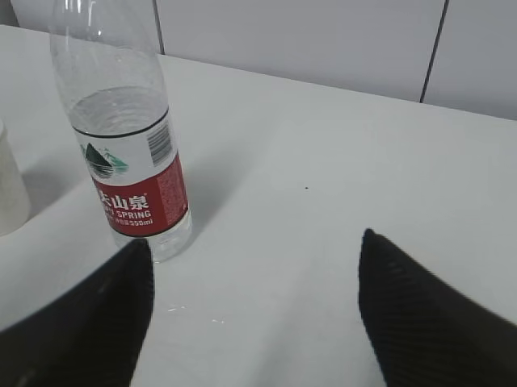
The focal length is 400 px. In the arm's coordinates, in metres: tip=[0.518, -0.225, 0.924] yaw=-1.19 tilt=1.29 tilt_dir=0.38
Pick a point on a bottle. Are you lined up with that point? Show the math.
Bottle: pixel (129, 161)
Where the gripper would land, going straight down: below the picture
Error right in the picture ≈ -0.076 m
Error up in the picture ≈ 0.123 m
Picture right, in the arm's axes = (cos(yaw), sin(yaw)) = (cos(-1.19), sin(-1.19)) = (0.372, -0.928)
Picture up, in the arm's axes = (-sin(yaw), cos(yaw)) = (0.928, 0.372)
Move = error right × picture right + error up × picture up = -0.076 × (0.372, -0.928) + 0.123 × (0.928, 0.372) = (0.086, 0.116) m
Goal = tip + move = (0.518, -0.225) + (0.086, 0.116) = (0.604, -0.109) m
Length of the move = √(0.086² + 0.116²) = 0.144 m
Lined up (within 0.02 m)? 0.144 ≥ 0.02, so no
